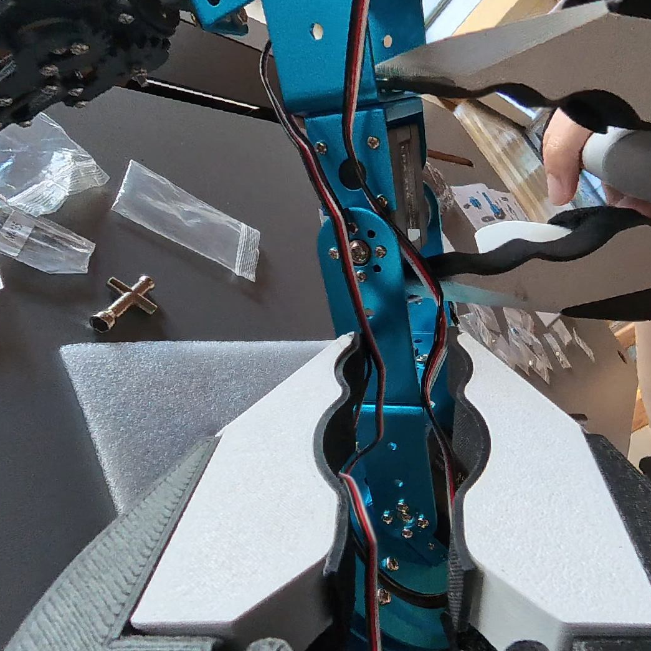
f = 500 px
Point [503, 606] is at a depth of 0.061 m.
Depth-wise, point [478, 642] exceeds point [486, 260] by 0.052 m.
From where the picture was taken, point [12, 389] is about 0.235 m away.
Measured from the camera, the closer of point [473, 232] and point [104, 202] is point [104, 202].
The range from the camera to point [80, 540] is 0.210 m.
